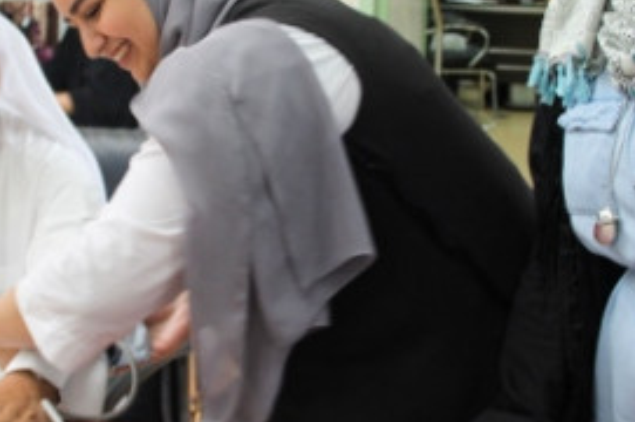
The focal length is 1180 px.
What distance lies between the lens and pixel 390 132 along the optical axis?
4.42 feet

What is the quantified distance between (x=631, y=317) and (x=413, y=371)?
27 cm

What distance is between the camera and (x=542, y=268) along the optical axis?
1.47 metres

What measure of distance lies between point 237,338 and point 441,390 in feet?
0.94

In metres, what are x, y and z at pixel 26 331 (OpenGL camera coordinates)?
(-0.35, -0.15, -1.43)

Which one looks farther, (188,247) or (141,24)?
(141,24)

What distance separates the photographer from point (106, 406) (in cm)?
159

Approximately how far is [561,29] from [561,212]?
0.88ft

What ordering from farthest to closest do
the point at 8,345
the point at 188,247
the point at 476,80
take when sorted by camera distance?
the point at 476,80 > the point at 8,345 > the point at 188,247

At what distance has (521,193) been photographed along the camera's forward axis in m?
1.52

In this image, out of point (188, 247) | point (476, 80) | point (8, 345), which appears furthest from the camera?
point (476, 80)

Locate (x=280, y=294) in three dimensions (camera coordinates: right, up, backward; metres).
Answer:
(-0.04, -0.09, -1.28)

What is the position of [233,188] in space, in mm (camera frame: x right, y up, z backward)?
(-88, 23, -1234)

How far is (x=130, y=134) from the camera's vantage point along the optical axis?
2.81 metres

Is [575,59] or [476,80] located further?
[476,80]

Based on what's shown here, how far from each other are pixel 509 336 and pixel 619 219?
192mm

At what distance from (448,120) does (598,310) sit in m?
0.32

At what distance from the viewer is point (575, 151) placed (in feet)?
4.81

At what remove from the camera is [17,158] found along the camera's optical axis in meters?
2.08

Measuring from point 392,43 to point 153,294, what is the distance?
1.32ft

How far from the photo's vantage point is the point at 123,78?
4649mm

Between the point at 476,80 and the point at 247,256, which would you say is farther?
the point at 476,80

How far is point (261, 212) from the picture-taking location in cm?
125
